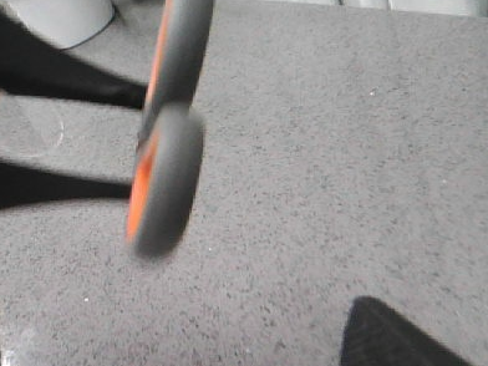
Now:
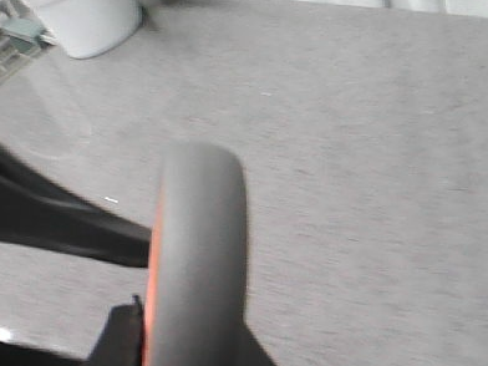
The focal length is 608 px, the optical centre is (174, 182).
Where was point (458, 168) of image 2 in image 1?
[395, 141]
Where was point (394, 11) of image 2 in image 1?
[344, 8]
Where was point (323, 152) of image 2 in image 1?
[278, 130]
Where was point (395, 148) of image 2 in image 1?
[341, 126]
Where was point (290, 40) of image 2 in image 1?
[251, 34]
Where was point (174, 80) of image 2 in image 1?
[143, 70]
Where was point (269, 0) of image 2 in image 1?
out of view
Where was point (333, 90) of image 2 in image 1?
[288, 77]
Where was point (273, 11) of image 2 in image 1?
[236, 8]
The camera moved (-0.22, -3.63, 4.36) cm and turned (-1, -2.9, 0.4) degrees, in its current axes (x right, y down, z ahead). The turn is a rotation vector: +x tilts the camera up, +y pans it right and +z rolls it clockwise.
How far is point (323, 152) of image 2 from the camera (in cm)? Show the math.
Match in image 1: (278, 130)
Lens distortion: small
Corrected for the turn = (278, 130) rotated by (1, 2.9, -0.4) degrees = (310, 118)
Shift in y = 118 - 152 = -34 px
Pixels from centre = 118 - 182 = -64 px
Depth = (focal length * move down - pixels from centre * move ahead) / shift = (608 * (-3.63) - (-64) * 4.36) / (-34) = (-2207.04 - (-279.04)) / (-34) = -1928 / (-34) = 56.7 cm
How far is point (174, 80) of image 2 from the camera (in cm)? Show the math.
Match in image 1: (143, 70)
Lens distortion: small
Corrected for the turn = (143, 70) rotated by (1, 2.9, -0.4) degrees = (173, 59)
Shift in y = 59 - 80 = -21 px
Pixels from centre = 59 - 182 = -123 px
Depth = (focal length * move down - pixels from centre * move ahead) / shift = (608 * (-3.63) - (-123) * 4.36) / (-21) = (-2207.04 - (-536.28)) / (-21) = -1670.76 / (-21) = 79.6 cm
